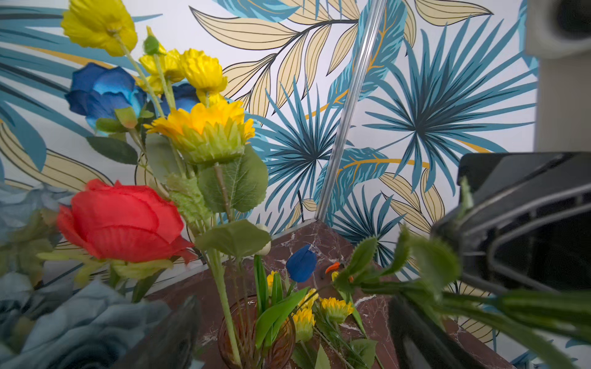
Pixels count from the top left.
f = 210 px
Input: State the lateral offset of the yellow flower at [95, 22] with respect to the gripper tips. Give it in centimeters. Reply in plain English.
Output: The left/right gap between the gripper fingers and the yellow flower at [95, 22] measures 18.2 cm to the left.
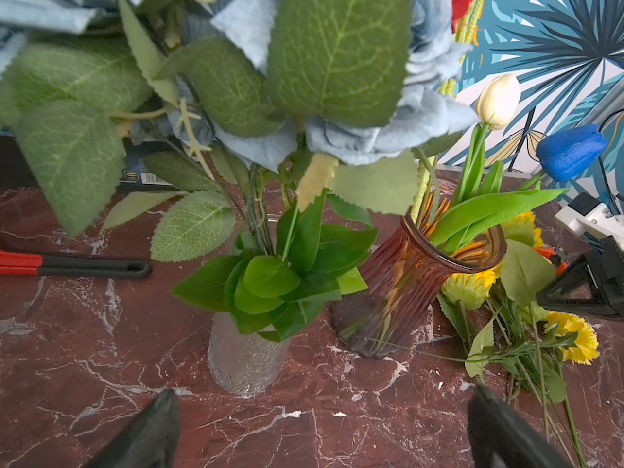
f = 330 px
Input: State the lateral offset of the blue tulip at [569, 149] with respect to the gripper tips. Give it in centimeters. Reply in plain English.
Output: The left/right gap between the gripper fingers and the blue tulip at [569, 149] measures 18.2 cm to the right.
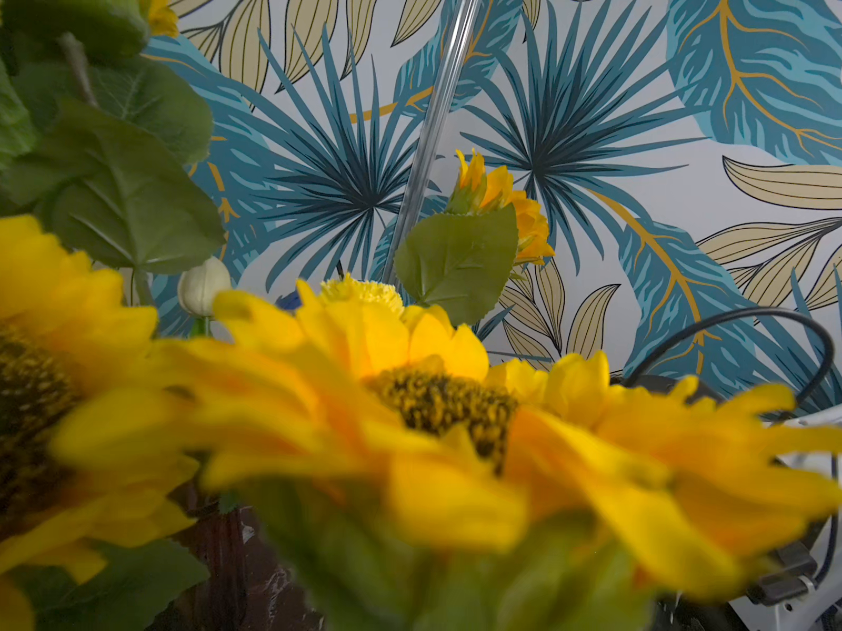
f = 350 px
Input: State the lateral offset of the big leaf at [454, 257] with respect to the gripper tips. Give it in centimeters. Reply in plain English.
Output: The left/right gap between the gripper fingers and the big leaf at [454, 257] measures 0.5 cm to the left.
